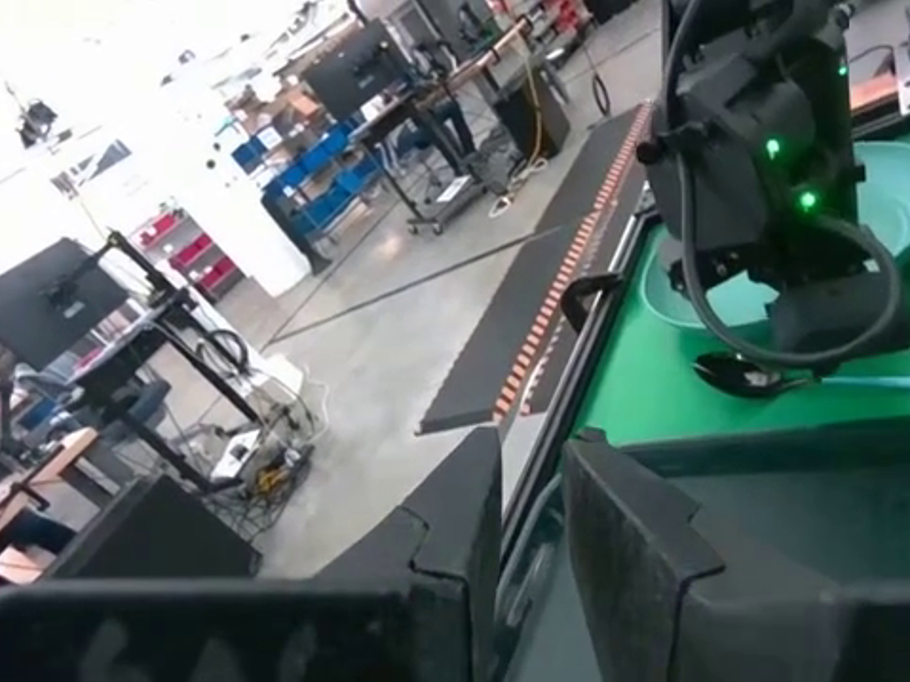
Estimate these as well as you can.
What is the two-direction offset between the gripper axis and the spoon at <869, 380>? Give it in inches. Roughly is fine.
right: 10 inches, down: 4 inches
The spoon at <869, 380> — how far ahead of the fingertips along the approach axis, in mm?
approximately 280 millimetres
